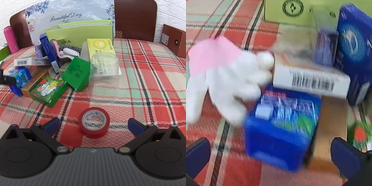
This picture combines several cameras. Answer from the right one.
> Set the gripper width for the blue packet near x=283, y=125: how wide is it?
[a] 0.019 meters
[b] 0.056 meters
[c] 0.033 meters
[b]
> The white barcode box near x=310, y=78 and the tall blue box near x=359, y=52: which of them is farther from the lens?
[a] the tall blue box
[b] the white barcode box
[a]
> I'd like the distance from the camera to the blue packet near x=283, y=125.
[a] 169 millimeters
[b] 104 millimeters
[a]
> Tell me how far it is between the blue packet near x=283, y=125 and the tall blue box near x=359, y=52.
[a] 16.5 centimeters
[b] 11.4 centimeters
[b]
